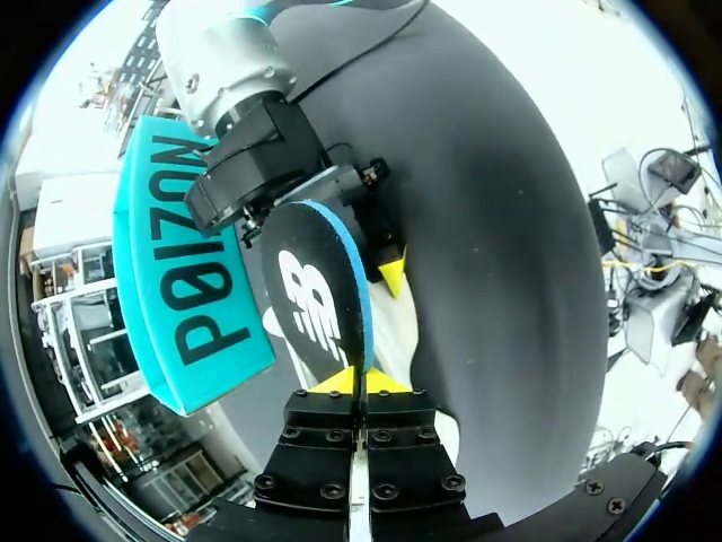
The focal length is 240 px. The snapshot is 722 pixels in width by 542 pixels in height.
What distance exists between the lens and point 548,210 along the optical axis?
15.1 centimetres

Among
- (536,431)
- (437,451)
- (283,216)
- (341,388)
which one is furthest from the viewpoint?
(536,431)

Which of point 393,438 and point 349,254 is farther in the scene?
point 349,254

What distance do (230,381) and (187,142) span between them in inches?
13.29

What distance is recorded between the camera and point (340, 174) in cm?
14.2

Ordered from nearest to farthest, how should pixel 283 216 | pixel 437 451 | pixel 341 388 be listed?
pixel 437 451 → pixel 341 388 → pixel 283 216

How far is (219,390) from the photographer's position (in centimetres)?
21.7

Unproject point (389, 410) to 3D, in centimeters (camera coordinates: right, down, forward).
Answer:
(1.0, 4.7, 7.4)

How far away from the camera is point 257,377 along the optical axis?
13.33 inches

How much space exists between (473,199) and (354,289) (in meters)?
0.145

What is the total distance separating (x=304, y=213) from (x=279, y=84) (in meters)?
0.125

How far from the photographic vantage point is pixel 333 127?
0.719 ft

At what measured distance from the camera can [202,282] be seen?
240mm

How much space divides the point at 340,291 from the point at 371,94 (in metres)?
0.219

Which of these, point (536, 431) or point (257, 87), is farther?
point (536, 431)

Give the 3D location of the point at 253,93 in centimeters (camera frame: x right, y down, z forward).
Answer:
(-7.5, -12.8, 11.5)

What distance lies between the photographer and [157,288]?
0.185 meters

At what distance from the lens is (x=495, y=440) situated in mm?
194

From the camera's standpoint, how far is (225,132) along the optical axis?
0.130 m

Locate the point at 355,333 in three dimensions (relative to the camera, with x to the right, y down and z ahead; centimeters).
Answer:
(-0.3, 2.5, 10.5)

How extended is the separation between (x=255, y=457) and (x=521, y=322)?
649 mm

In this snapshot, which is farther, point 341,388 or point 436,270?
point 436,270

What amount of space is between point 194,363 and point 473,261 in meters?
0.298
